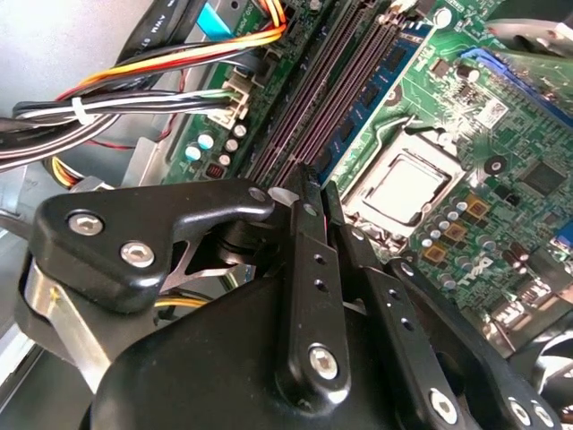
the processor socket @ column 403, row 188 camera range (inches): 7.7
range to the spot at pixel column 144, row 333 (inches): 2.7
camera proximity the spot at pixel column 227, row 209 vs the spot at pixel column 461, row 124: spot at pixel column 227, row 209
more distant of the spot at pixel column 389, row 391 / the spot at pixel column 452, row 173: spot at pixel column 452, row 173
d(the processor socket @ column 403, row 188, the spot at pixel column 461, row 124) (inches): 1.7
direct distance the spot at pixel column 389, row 391–the spot at pixel column 524, row 232 (inches): 7.6
straight-line distance the spot at pixel column 462, row 161 to the spot at pixel column 227, row 209 (inches): 5.8
